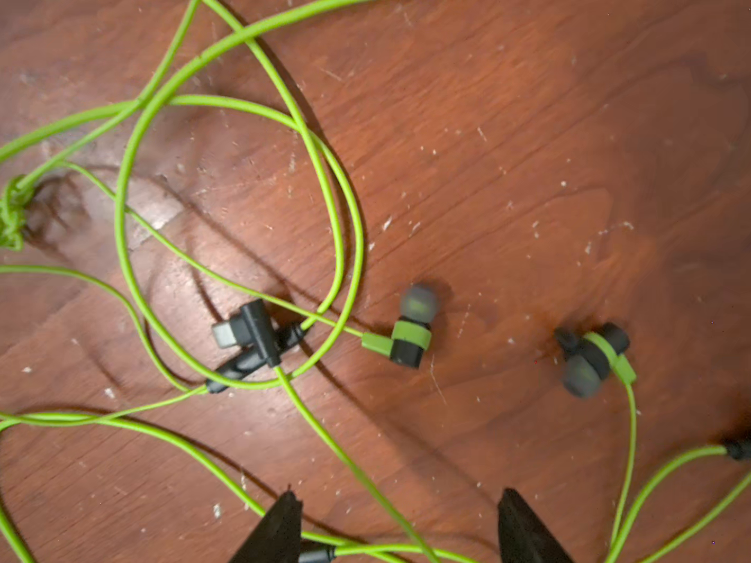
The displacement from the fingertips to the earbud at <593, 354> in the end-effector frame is 57mm to the right, 29mm up and 29mm forward.
